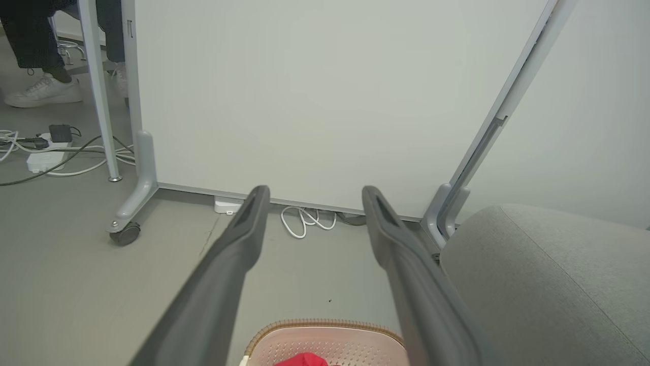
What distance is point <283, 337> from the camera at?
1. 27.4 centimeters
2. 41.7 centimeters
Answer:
2
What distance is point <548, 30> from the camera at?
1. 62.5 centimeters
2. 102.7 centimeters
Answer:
1
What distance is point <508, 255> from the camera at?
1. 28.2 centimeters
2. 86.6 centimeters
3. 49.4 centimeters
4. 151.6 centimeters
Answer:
3
